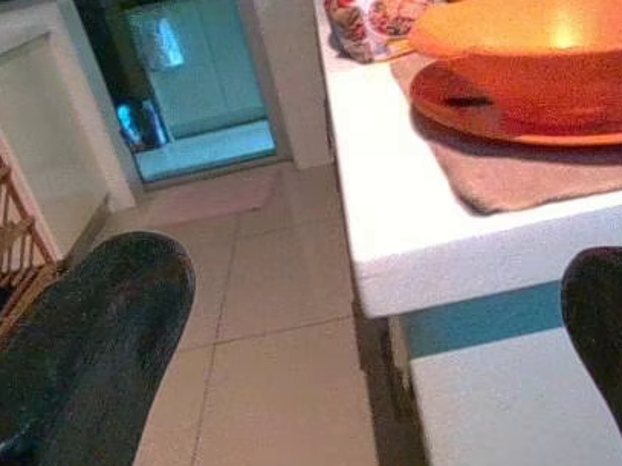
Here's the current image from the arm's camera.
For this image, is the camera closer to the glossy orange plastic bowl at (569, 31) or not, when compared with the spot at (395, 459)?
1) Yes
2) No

1

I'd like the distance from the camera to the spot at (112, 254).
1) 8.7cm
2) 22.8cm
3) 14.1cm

1

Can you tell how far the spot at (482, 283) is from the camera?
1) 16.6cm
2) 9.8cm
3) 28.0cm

3

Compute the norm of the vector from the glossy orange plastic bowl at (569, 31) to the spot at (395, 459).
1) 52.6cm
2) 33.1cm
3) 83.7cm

3

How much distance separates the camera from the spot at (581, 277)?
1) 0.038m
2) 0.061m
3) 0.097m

3

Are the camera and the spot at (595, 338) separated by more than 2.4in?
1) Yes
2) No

1

